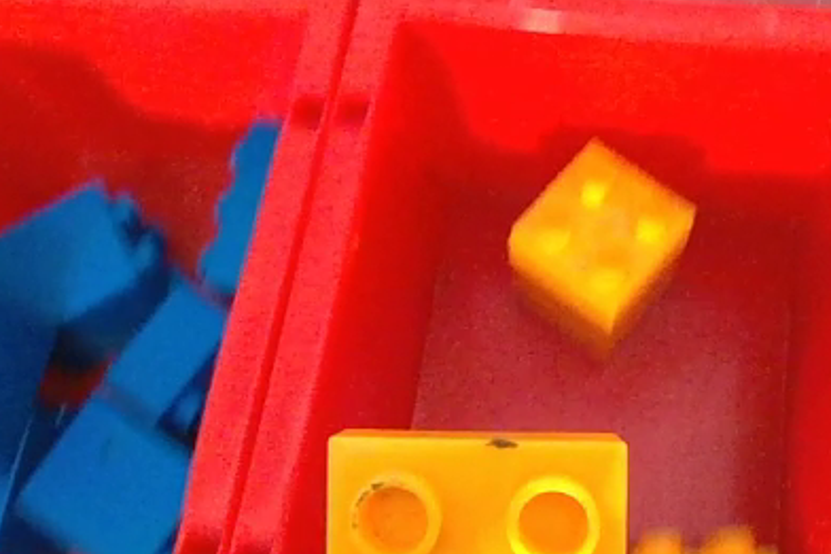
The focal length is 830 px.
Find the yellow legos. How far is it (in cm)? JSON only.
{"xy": [600, 266], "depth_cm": 19.3}
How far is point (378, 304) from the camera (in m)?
0.182
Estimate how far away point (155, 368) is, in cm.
20.4
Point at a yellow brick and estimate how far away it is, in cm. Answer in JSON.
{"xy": [473, 542], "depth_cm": 8.5}
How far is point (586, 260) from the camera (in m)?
0.194
